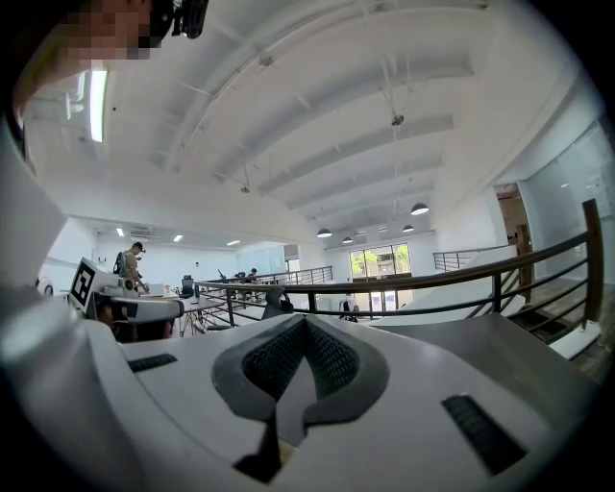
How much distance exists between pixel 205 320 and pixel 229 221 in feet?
8.34

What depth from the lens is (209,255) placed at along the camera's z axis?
623.6 centimetres

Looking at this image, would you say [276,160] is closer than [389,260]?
Yes

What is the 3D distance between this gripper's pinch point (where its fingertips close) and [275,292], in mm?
1101

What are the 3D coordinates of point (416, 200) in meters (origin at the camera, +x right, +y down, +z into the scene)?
(4.510, -1.877, 5.061)

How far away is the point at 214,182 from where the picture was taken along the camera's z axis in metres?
3.33

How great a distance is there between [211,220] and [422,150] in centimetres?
575.3

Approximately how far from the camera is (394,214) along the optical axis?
625.3cm

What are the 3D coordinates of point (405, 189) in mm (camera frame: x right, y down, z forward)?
(3715, -2111, 4688)

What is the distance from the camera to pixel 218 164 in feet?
9.57

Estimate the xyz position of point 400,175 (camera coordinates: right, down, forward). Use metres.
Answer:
(2.803, -2.128, 3.719)

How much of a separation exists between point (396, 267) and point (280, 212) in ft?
19.17

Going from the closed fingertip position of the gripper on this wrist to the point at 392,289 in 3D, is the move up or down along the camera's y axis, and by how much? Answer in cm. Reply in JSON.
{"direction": "down", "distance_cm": 23.3}

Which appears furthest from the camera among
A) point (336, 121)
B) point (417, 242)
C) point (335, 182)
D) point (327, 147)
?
point (417, 242)

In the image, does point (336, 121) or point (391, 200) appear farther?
point (391, 200)

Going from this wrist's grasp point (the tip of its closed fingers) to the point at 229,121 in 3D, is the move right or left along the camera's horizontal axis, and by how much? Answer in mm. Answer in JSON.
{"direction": "left", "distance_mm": 1364}

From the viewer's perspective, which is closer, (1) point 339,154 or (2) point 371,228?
(1) point 339,154

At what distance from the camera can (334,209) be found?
6.12 m

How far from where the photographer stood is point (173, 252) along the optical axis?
5.28 meters

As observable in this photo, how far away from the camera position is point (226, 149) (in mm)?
2526

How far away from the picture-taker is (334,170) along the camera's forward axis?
3872mm

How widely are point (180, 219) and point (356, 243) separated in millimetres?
6700

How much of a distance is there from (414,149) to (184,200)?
18.958 ft

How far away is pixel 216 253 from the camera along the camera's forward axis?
635.5 centimetres

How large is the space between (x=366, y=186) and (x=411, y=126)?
8.174 feet

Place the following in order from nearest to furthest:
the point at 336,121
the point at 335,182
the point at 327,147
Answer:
the point at 336,121 → the point at 327,147 → the point at 335,182

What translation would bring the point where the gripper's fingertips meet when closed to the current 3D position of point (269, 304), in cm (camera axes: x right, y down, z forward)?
(-35.1, 50.0, 119.2)
